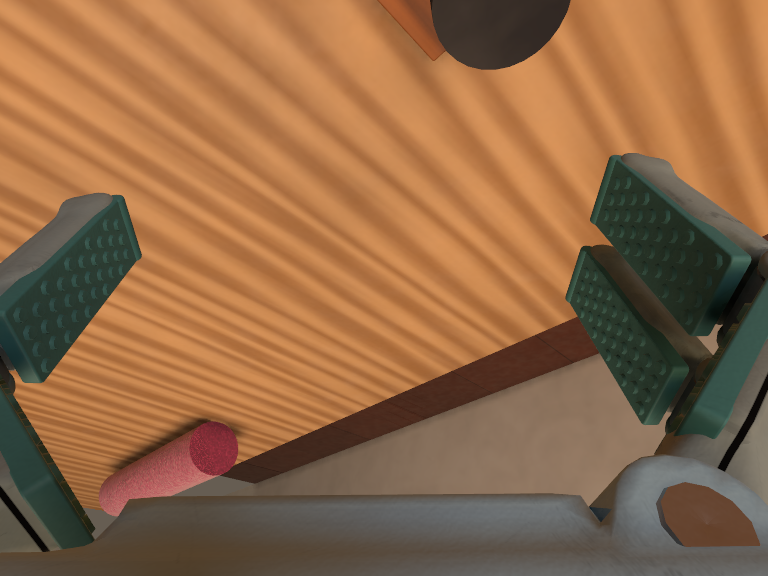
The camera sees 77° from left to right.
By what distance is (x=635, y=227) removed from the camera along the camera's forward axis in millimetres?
108

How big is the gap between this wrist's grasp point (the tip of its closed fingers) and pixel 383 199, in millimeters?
469

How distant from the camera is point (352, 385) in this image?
3.227 ft

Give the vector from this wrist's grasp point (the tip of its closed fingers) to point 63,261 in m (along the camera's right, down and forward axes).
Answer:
(-0.060, 0.011, -0.031)

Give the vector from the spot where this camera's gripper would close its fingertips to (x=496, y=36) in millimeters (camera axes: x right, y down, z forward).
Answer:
(57, -99, 90)

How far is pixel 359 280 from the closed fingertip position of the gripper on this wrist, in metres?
0.585

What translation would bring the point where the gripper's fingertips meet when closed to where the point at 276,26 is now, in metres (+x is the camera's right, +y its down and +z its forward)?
(-0.090, -0.216, 0.298)

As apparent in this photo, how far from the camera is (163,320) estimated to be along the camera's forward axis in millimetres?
788

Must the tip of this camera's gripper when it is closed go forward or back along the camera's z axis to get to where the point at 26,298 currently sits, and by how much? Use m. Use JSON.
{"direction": "back", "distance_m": 0.041}

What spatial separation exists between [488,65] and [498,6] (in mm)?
26

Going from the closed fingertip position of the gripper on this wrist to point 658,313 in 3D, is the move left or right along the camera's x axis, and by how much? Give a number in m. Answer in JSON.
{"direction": "right", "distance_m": 0.067}

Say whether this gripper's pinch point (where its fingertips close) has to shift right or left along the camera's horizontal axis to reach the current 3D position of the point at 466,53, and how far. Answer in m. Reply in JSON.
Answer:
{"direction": "right", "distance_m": 0.044}

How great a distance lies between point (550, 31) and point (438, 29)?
0.167 ft

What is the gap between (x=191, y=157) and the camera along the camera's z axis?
1.759ft

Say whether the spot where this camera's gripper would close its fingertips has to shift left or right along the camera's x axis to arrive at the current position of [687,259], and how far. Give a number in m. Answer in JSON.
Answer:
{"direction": "right", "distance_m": 0.063}

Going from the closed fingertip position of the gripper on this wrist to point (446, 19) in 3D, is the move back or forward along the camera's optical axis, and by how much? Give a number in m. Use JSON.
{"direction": "forward", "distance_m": 0.084}

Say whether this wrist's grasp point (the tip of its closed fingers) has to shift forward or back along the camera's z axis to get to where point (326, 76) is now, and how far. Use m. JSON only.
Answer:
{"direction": "forward", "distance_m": 0.335}

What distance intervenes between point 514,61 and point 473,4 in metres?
0.034

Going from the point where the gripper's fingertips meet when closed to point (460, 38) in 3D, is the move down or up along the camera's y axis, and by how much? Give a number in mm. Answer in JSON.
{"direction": "up", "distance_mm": 98}

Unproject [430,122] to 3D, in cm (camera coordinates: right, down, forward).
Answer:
(4.9, -17.4, 50.6)
